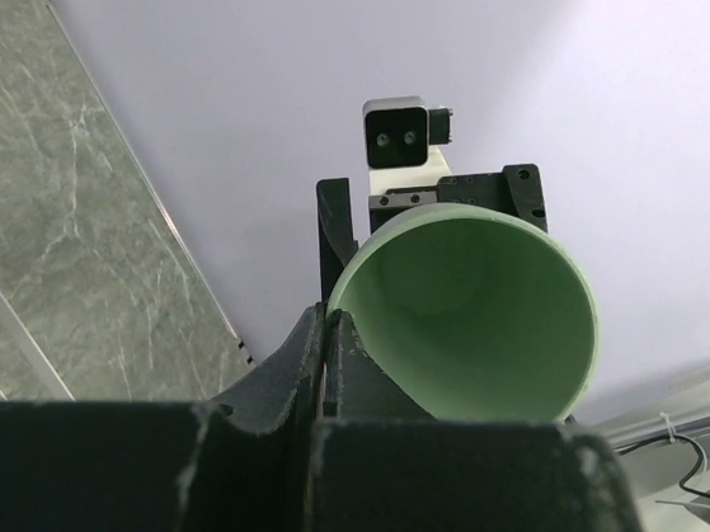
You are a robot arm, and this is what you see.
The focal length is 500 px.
- Length of the straight line joining the surface at (509, 332) and the surface at (202, 232)?
- Approximately 70.6cm.
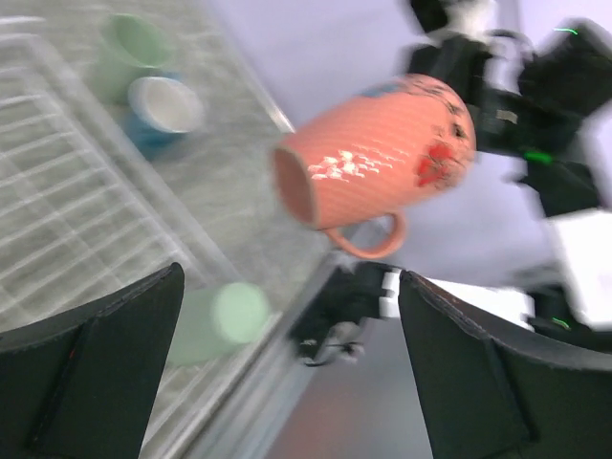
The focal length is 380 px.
- Length of the straight line joining the surface at (237, 64) and the surface at (185, 247)?
- Approximately 42.3cm.
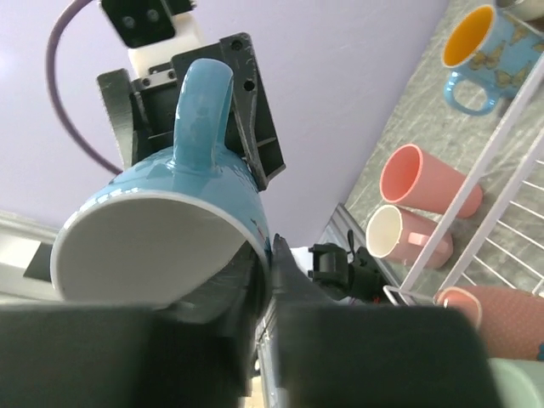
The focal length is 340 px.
- Length of the straight line joining the surface at (362, 358) and the surface at (104, 175)?
- Approximately 85.1cm.
